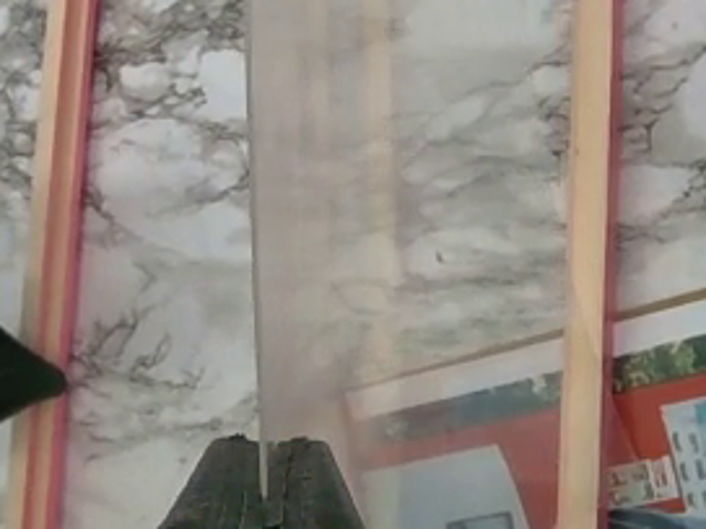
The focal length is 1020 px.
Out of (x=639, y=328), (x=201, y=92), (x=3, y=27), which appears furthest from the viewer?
(x=3, y=27)

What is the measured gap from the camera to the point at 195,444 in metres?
0.546

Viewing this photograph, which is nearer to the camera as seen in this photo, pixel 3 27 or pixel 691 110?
pixel 691 110

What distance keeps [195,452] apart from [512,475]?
18.0 centimetres

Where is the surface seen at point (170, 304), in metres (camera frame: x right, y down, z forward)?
(-0.102, 0.023, 0.567)

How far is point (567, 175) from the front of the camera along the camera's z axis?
0.466 m

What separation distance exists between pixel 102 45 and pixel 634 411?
0.382 metres

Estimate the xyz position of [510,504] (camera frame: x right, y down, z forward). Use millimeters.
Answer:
(70, 108, 454)

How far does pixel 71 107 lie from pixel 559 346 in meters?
0.334

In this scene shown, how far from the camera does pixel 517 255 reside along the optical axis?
0.473 metres

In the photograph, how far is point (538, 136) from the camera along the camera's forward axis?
0.478 metres

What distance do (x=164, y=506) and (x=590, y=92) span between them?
0.309m

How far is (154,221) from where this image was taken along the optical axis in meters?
0.581

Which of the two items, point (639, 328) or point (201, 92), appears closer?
point (639, 328)

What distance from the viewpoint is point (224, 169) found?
1.845 ft

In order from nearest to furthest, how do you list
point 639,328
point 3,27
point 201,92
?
point 639,328 < point 201,92 < point 3,27

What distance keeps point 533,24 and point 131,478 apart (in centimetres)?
32.2

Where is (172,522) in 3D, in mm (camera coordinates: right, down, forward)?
(-19, 27, 105)

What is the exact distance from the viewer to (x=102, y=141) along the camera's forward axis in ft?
1.999

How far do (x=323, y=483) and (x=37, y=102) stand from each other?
1.868ft

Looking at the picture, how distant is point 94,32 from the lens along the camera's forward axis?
623 millimetres

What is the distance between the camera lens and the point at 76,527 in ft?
1.895
